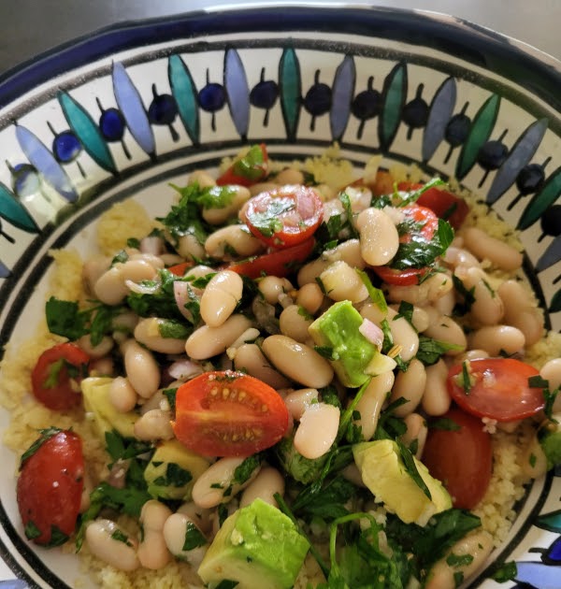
How long would the diced avocado at column 399, row 482 be if I held it up to a ruler? Reply in plain English.
Answer:
Approximately 2.5 cm.
Teleop here, how wide is the diced avocado at column 399, row 482 so I can set the jaws? Reply in plain English.
Answer:
roughly 1.3 cm
In the real world, how wide is the halved cherry tomato at column 228, row 414? Reply in plain English.
Answer:
Roughly 2.0 cm.
How wide is the white bean at column 297, row 361, so I know how far to open the claw? Reply in plain English.
Answer:
My estimate is 0.9 cm.
I want to know how far the halved cherry tomato at column 228, row 414 is from the camera. Reply in plain English.
Answer:
Depth: 22.6 cm.
